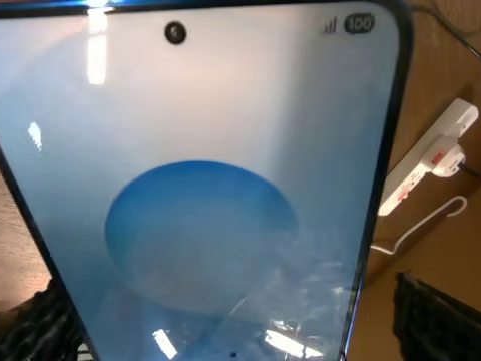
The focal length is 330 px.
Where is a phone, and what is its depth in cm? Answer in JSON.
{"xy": [185, 119], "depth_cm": 6.0}
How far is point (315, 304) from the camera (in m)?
0.09
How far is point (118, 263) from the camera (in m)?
0.08
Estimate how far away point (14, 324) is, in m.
0.07
